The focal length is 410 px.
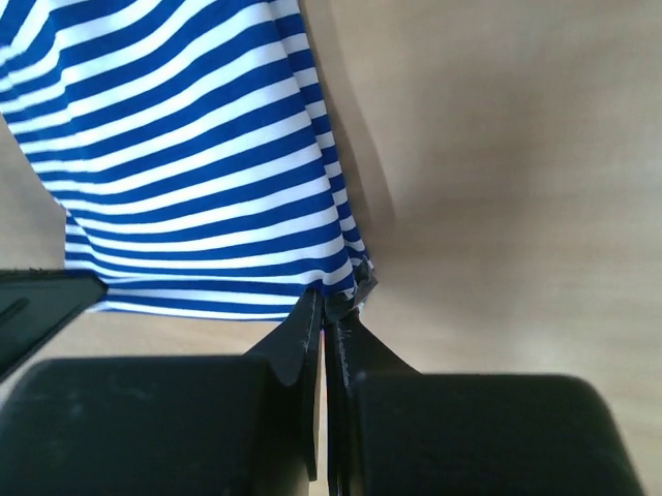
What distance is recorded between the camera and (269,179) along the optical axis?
0.475 feet

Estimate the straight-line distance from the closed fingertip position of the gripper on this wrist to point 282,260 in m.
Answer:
0.02

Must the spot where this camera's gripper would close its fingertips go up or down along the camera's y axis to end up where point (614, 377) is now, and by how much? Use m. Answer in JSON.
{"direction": "down", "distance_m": 0.023}

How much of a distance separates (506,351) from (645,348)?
40 mm

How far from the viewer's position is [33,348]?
0.700 ft

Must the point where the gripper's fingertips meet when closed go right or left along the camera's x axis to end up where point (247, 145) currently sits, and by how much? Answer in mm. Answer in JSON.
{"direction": "left", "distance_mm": 27}

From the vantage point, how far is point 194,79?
0.14 meters

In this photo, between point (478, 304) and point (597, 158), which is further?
point (478, 304)

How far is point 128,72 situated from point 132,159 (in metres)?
0.04

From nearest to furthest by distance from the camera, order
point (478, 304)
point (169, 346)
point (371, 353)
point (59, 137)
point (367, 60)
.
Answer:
point (371, 353) < point (367, 60) < point (478, 304) < point (59, 137) < point (169, 346)

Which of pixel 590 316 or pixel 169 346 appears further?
pixel 169 346

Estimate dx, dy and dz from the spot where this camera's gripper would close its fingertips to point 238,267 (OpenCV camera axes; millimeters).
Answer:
(-37, -10, 23)

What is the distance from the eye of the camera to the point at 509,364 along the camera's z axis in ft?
0.47

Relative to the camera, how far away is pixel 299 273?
0.516ft

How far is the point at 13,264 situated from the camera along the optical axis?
335 mm

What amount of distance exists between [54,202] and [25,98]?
0.08m

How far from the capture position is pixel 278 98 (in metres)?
0.13

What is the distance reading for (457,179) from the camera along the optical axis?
12.0cm

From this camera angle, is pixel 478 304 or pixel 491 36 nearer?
pixel 491 36

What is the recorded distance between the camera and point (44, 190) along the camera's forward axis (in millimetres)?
248

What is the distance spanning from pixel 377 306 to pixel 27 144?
7.51 inches

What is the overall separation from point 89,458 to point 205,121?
5.33 inches

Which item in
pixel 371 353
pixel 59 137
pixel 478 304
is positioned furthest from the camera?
pixel 59 137

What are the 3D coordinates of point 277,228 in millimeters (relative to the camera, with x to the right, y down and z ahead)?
(-21, -7, 153)

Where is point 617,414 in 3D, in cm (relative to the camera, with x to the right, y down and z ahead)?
(9.4, 5.5, 13.2)

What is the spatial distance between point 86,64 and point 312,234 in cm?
11.0

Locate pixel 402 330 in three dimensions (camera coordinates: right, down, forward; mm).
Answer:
(28, 33, 159)
